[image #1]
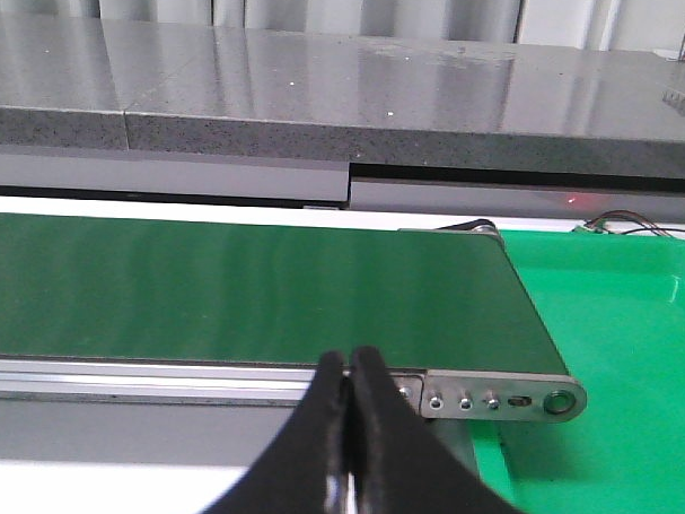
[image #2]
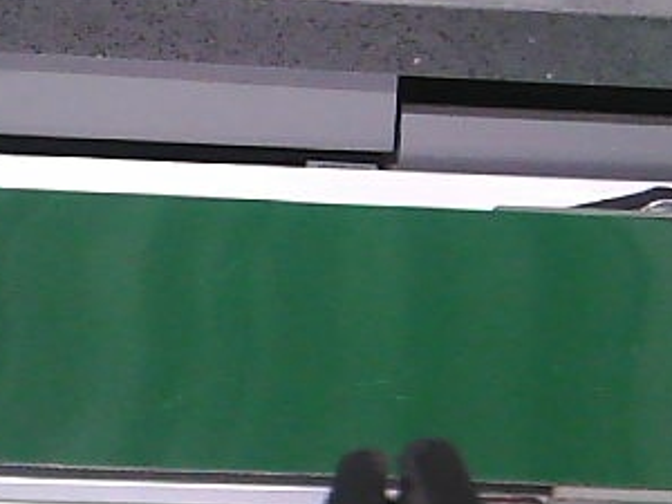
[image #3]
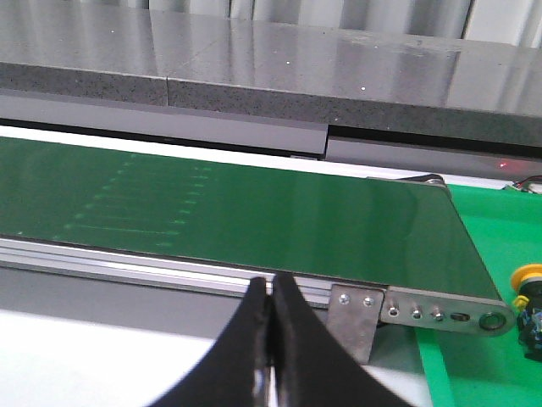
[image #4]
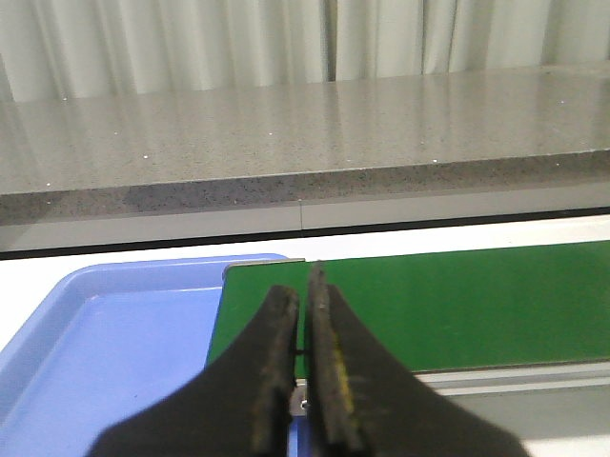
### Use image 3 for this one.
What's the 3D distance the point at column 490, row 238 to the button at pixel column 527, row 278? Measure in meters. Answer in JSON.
{"estimate_m": 0.106}

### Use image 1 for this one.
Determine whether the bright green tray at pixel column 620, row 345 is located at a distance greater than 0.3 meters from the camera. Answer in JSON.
{"estimate": true}

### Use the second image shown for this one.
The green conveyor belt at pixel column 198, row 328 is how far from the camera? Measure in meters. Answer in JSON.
{"estimate_m": 0.335}

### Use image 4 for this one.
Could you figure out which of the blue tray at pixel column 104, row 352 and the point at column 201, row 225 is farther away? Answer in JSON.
{"estimate": "point at column 201, row 225"}

